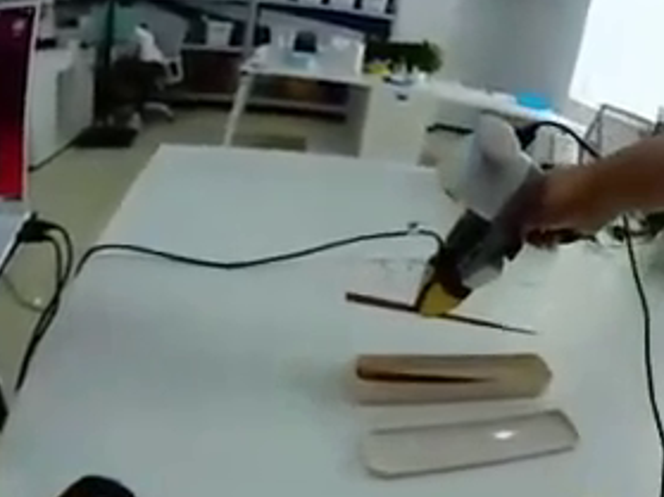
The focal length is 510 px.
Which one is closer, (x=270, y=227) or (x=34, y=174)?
(x=270, y=227)

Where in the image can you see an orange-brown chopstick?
[377,300]

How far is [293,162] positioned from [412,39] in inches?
202.08

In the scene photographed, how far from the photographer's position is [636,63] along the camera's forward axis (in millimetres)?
3463

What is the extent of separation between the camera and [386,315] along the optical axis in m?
0.653

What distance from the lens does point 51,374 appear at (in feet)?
1.510

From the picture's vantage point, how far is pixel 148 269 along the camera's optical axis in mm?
674

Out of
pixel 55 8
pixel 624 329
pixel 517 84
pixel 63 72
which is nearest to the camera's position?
pixel 624 329

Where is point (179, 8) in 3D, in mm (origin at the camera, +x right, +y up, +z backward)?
(-1866, 2912, -5396)

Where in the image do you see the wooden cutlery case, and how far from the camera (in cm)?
(448, 376), 53.0 cm

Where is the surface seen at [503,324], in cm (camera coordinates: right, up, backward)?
(23.9, -10.5, -66.9)

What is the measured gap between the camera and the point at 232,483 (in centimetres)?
38.2

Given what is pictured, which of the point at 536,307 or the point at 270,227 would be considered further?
the point at 270,227

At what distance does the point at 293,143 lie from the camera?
4140 mm

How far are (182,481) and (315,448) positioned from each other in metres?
0.126

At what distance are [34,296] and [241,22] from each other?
4.485 metres

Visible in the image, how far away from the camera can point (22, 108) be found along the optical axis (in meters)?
0.486

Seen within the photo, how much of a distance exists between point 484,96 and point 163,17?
4.051 metres

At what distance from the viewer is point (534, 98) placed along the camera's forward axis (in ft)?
12.318

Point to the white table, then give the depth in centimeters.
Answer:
(220, 424), 44.3 centimeters
